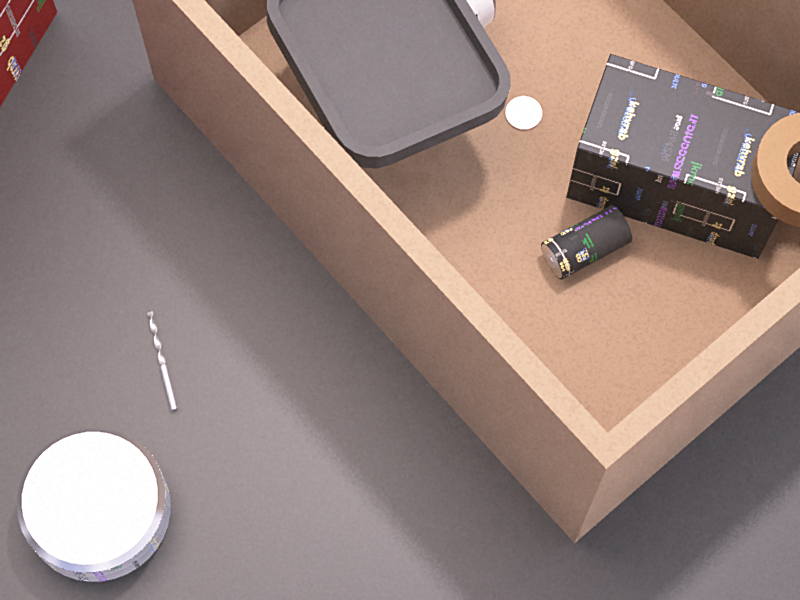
line length the surface at 106,481 to the box at 676,155: 15.0 in
line length the battery at 586,242 to the surface at 327,482: 8.4 in
line length the coin at 523,113 to the surface at 13,552: 16.3 in
